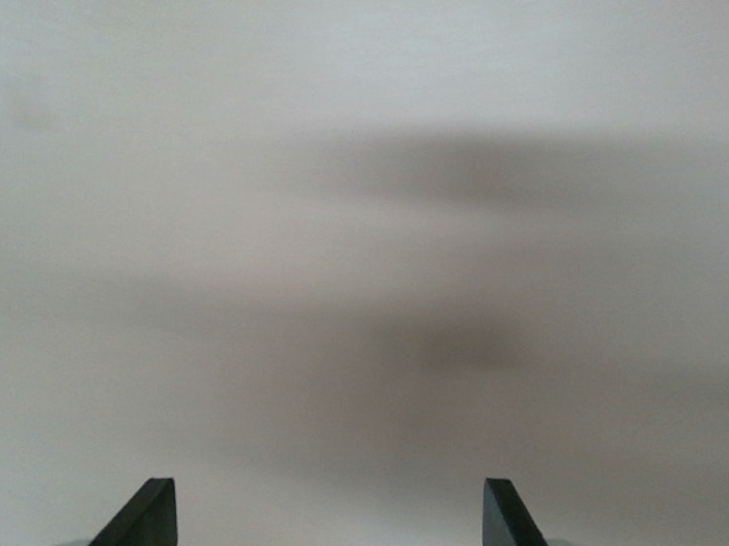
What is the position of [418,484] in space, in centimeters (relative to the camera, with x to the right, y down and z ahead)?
(3.6, 14.0, 33.7)

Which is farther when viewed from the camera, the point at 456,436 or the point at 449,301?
the point at 456,436

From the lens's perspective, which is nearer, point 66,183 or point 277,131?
point 277,131

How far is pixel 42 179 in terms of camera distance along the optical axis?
317 mm

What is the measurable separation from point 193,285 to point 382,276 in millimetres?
119

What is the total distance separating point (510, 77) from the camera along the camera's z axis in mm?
251

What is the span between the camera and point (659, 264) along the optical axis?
0.870 feet

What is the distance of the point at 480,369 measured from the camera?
11.91 inches

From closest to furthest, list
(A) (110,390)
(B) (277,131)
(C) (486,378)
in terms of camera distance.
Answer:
(B) (277,131), (C) (486,378), (A) (110,390)

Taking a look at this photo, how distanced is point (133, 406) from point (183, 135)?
19.5cm

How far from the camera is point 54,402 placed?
1.230ft

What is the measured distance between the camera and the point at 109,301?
0.34 m

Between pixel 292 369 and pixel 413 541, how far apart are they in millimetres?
151

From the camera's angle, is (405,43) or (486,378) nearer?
(405,43)

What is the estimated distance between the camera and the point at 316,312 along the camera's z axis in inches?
12.24

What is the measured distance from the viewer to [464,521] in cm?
34.0

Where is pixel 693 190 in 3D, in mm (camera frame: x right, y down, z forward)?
(159, -40, 251)

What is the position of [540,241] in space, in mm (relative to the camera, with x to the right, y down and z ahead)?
(92, -16, 273)

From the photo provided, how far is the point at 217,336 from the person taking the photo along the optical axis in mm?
330

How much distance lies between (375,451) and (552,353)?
0.13 m

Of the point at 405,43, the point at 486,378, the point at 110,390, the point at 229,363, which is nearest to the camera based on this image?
the point at 405,43

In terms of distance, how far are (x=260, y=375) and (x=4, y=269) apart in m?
0.19

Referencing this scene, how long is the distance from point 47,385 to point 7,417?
55mm
